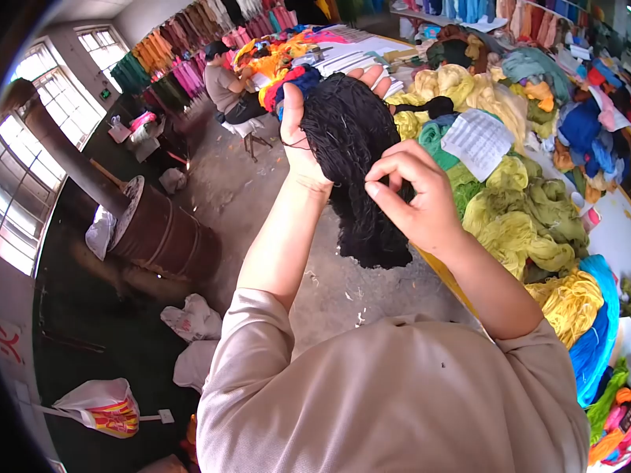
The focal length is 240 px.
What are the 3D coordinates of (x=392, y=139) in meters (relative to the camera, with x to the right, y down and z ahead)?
(0.091, -0.120, 0.270)

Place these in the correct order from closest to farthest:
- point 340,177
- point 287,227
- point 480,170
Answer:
point 340,177, point 287,227, point 480,170

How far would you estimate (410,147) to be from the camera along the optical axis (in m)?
0.226

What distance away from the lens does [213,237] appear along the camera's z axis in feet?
6.599

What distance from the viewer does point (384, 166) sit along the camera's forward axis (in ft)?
0.762

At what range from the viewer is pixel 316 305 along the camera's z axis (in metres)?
1.518

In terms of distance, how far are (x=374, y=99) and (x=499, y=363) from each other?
33.6 centimetres

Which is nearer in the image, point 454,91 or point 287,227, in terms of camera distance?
point 287,227

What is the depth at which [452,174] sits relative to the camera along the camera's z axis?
66.8 cm

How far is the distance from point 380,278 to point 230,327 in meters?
1.291

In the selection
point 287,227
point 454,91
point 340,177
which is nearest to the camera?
point 340,177

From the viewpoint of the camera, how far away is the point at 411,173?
21.5 centimetres

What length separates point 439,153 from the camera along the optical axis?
669 mm

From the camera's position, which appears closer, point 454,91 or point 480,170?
point 480,170

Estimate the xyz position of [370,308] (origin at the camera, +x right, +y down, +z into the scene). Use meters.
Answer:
(0.324, 0.437, 1.402)

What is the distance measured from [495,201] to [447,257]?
55.1cm

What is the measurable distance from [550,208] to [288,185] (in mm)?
841

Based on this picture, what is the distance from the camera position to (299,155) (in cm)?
27.7

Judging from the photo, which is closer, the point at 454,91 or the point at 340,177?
the point at 340,177

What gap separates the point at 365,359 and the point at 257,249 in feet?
0.651

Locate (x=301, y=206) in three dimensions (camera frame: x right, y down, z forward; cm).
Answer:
(-1.7, -3.8, 30.4)

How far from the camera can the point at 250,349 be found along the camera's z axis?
0.828ft

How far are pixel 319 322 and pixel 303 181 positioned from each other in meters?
1.263
